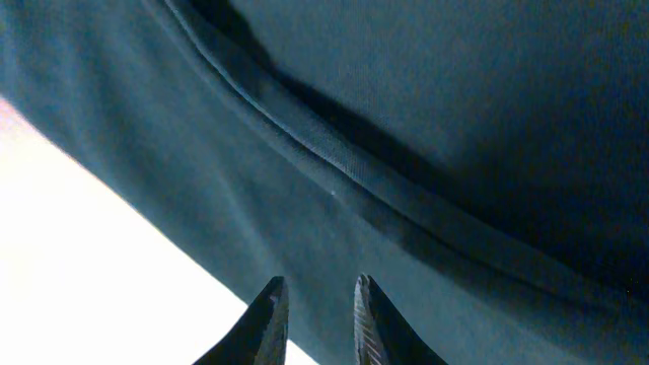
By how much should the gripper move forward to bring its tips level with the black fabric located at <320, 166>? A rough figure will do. 5 cm
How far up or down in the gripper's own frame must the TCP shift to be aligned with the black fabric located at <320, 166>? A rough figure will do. 2 cm up
